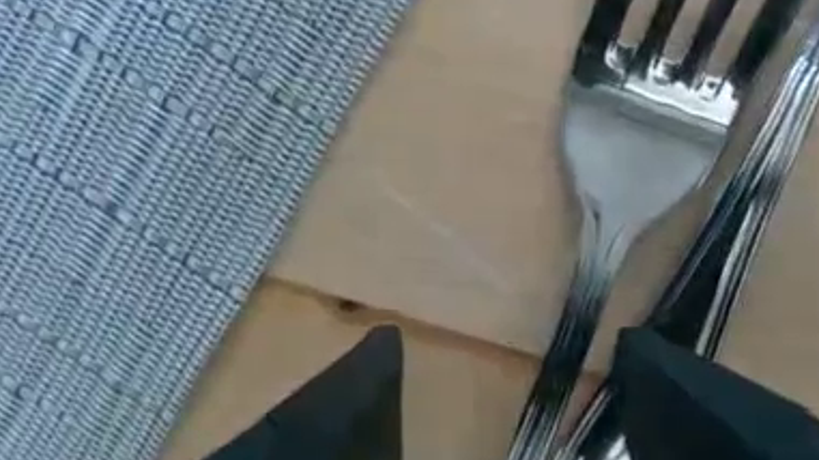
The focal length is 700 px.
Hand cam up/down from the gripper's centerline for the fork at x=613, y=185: Up
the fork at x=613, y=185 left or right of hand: Right
